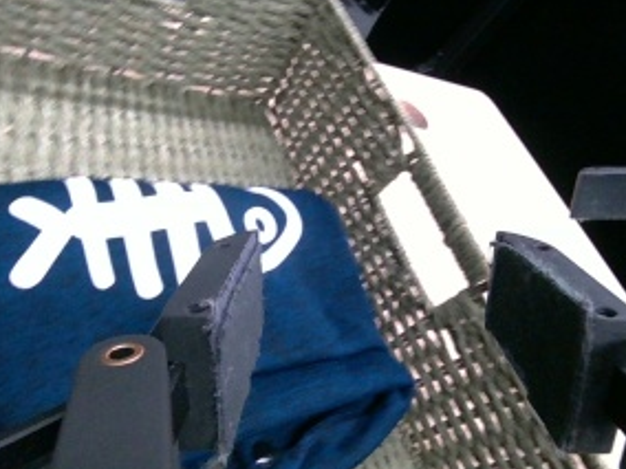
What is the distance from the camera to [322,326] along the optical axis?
9.71 inches

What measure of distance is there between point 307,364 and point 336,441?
0.039 metres

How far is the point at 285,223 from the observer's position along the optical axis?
280 mm

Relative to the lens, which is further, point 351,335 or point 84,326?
point 351,335

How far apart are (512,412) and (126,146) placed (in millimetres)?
277

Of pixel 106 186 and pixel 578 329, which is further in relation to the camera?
pixel 106 186

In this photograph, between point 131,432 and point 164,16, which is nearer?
point 131,432

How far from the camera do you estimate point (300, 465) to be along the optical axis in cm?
21.5

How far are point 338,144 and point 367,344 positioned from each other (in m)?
0.148

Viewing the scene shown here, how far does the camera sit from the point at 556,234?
60.8cm

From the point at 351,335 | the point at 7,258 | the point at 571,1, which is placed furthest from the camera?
the point at 571,1

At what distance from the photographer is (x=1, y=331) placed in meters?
0.177

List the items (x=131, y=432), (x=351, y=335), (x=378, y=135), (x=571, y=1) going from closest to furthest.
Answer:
1. (x=131, y=432)
2. (x=351, y=335)
3. (x=378, y=135)
4. (x=571, y=1)

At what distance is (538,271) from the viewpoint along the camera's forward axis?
0.273 feet

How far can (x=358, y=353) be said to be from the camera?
25.0 cm

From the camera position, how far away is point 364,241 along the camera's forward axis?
0.319 m

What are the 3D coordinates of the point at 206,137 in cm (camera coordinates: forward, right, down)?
(35.8, -7.8, -7.2)

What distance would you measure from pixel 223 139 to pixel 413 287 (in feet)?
0.601

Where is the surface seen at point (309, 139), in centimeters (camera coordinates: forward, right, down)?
(36.3, -0.2, -7.1)

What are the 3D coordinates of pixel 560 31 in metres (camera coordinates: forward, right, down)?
(1.456, 0.776, -0.634)

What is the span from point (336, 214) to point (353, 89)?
3.41 inches

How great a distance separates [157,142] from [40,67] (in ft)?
0.273

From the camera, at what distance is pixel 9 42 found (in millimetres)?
299
